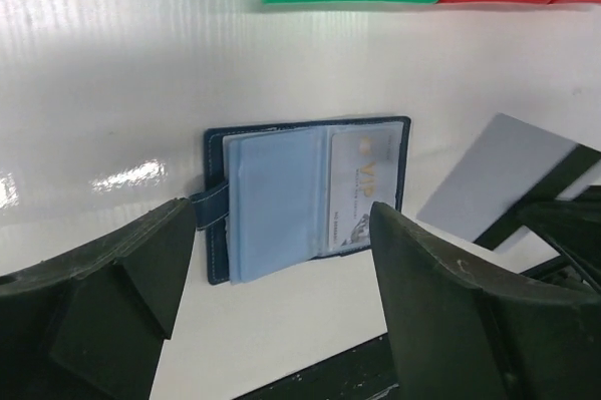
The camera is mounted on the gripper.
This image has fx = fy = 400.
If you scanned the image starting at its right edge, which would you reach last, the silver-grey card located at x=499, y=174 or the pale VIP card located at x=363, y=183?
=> The pale VIP card
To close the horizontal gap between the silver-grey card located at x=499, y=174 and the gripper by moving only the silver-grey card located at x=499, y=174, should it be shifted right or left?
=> Left
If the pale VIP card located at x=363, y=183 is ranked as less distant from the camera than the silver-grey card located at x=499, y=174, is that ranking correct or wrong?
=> Wrong
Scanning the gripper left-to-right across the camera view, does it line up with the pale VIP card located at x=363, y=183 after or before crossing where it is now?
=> After
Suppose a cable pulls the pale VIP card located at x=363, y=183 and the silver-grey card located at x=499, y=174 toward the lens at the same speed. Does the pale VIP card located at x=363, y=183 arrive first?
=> No
